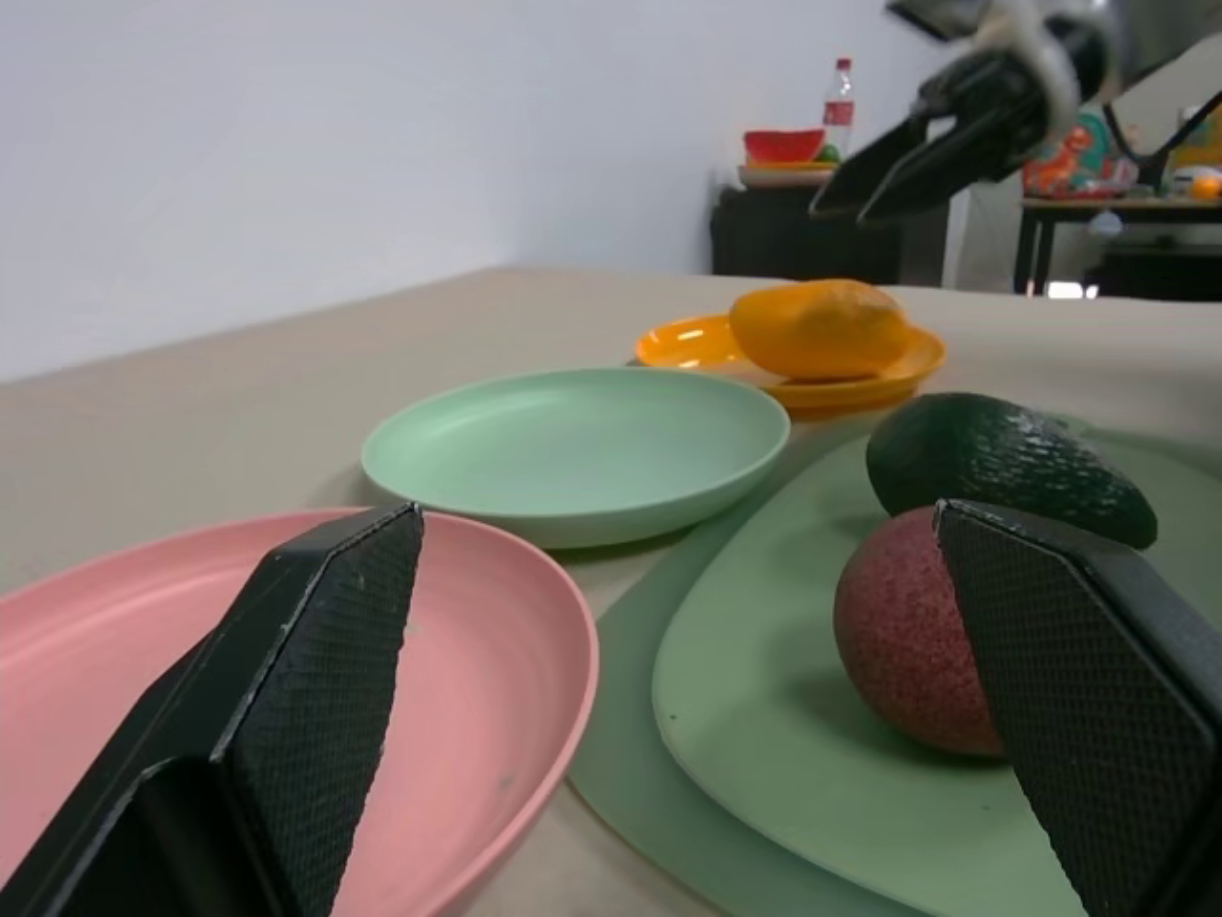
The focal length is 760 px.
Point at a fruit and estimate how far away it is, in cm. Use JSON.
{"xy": [902, 640], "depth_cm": 16.4}
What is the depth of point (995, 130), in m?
0.32
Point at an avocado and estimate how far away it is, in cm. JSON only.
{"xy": [969, 447], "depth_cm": 23.9}
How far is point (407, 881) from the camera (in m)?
0.15
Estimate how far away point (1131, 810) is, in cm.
6.3
